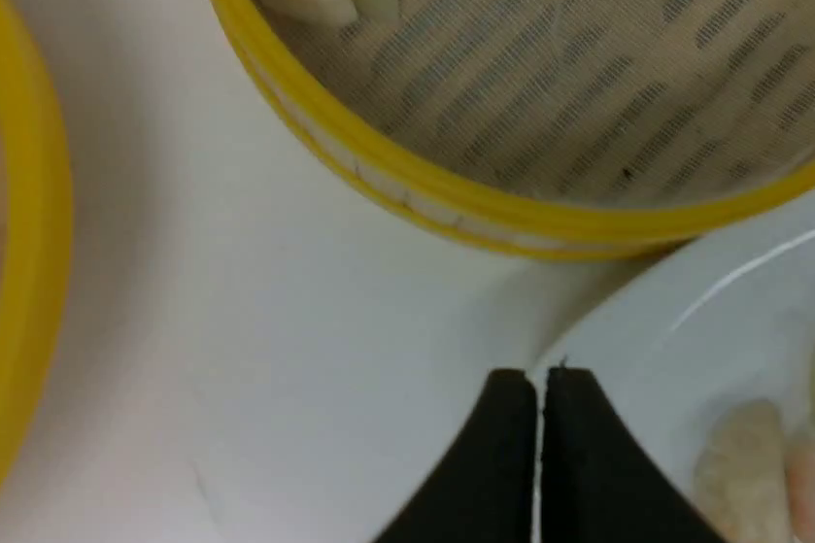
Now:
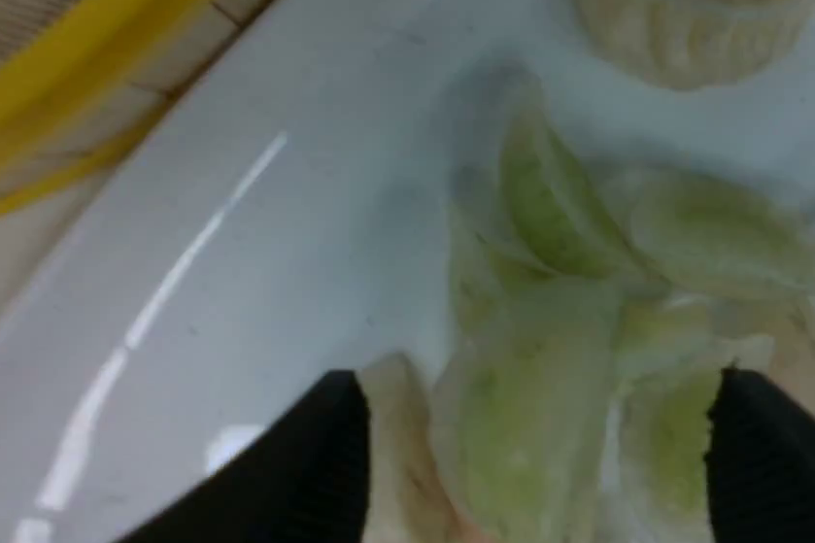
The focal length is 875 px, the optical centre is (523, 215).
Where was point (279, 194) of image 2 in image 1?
[743, 292]
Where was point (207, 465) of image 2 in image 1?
[657, 430]
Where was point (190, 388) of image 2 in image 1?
[666, 381]
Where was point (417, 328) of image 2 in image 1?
[788, 392]
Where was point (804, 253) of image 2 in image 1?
out of view
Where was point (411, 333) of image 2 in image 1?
[785, 393]
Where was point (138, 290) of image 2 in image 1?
[668, 317]
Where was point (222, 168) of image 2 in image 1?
[724, 269]
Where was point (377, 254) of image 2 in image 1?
[779, 342]
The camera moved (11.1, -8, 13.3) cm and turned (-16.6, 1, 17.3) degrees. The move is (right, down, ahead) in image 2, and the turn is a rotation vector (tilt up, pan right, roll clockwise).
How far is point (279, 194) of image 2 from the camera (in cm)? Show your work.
Same point in image 1: (743, 292)
Lens distortion: small
Without the rotation = (743, 292) rotated by (16.6, -1, -17.3) degrees = (707, -29)
Parallax in x = 707 − 279 = 428 px
Pixels from centre = 707 − 523 = 184 px
Depth = (focal length × move right − pixels from centre × move ahead) / parallax = (875 × 11.1 − 184 × 13.3) / 428 = (9712.5 − 2447.2) / 428 = 7265.3 / 428 = 17.0 cm
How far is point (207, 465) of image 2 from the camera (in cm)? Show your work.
Same point in image 1: (657, 430)
Lens distortion: small
Without the rotation = (657, 430) rotated by (16.6, -1, -17.3) degrees = (658, 130)
Parallax in x = 658 − 207 = 451 px
Pixels from centre = 658 − 523 = 135 px
Depth = (focal length × move right − pixels from centre × move ahead) / parallax = (875 × 11.1 − 135 × 13.3) / 451 = (9712.5 − 1795.5) / 451 = 7917 / 451 = 17.6 cm
